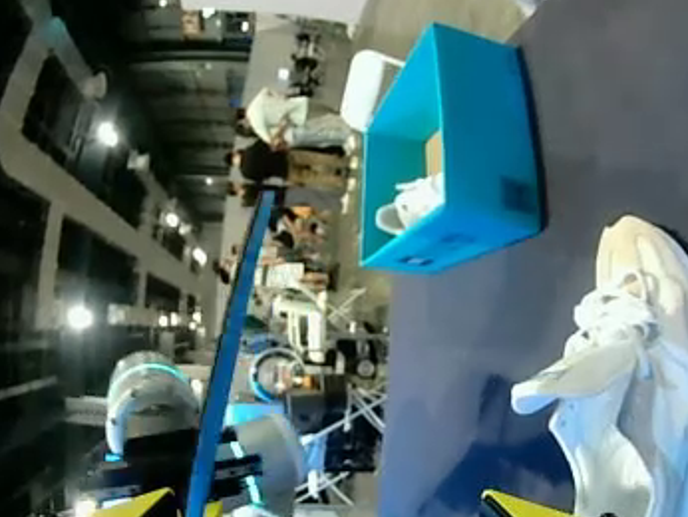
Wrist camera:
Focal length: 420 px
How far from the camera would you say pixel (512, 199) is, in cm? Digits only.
48.4
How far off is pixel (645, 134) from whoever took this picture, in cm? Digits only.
32.3
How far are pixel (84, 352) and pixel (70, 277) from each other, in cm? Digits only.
135.9
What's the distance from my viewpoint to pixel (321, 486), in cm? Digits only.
373.1
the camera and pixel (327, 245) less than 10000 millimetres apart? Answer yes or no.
yes
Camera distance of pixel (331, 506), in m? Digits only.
3.971
